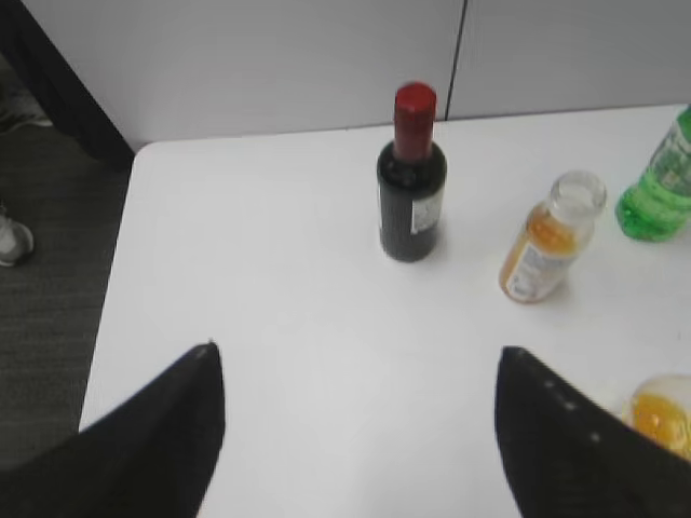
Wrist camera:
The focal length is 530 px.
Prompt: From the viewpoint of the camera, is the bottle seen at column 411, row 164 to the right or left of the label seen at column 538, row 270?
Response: Left.

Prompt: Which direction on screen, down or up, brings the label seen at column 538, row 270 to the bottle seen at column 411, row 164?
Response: Up.

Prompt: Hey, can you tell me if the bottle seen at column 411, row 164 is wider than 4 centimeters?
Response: Yes.

